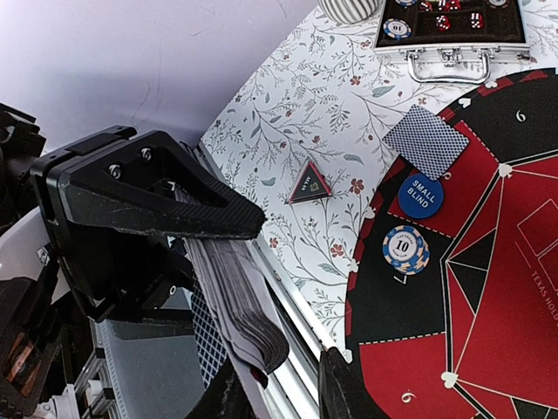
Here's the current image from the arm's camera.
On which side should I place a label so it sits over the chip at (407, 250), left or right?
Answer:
right
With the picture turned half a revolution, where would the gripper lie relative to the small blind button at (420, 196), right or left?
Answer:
right
